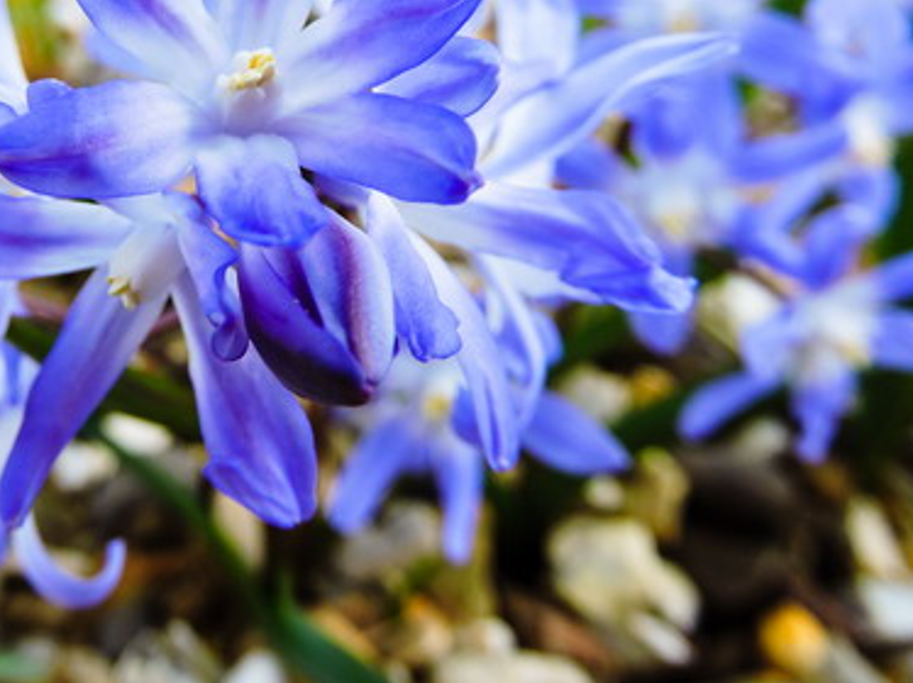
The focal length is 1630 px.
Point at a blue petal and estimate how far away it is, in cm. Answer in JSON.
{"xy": [562, 242], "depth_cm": 10.9}
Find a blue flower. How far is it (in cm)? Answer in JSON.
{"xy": [238, 59], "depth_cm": 10.9}
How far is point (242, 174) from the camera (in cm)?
10.0
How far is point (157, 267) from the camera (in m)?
0.108
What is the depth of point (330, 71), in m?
0.105
